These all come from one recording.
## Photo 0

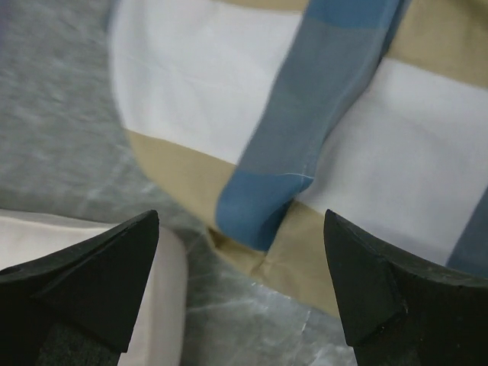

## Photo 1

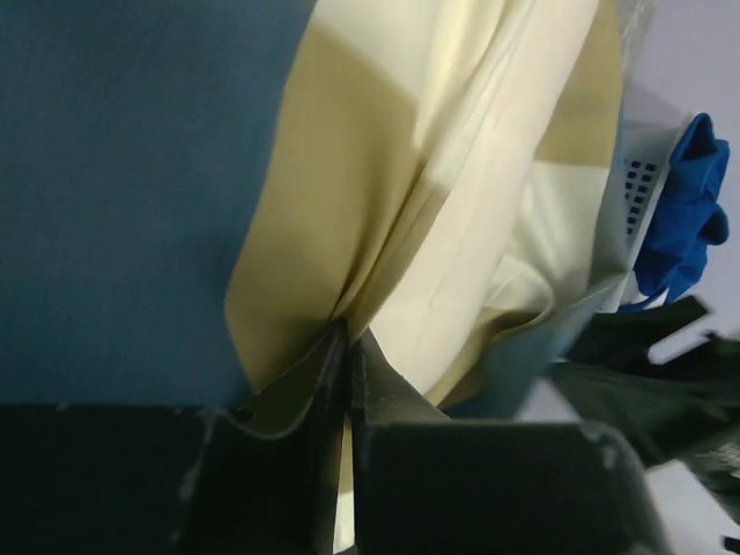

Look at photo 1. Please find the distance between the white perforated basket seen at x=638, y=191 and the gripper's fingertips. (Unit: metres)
0.404 metres

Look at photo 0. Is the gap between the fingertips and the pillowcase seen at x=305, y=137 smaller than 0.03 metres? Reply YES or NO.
NO

